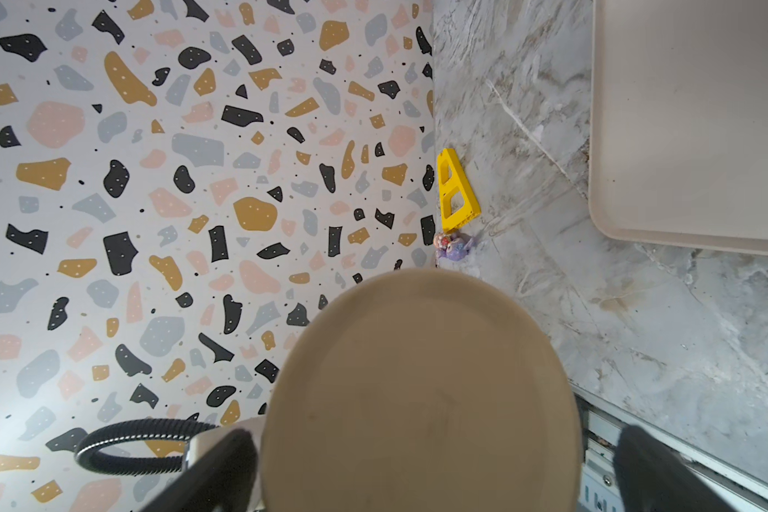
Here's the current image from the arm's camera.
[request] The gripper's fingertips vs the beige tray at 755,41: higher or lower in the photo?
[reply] Lower.
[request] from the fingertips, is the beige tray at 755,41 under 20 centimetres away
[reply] No.
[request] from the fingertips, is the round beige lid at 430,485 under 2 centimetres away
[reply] Yes.
